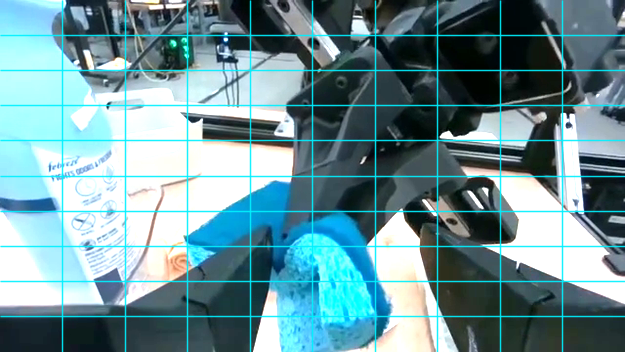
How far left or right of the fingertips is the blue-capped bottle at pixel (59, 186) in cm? 14.2 centimeters to the left.
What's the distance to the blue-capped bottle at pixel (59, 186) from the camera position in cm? 16.1 centimeters.
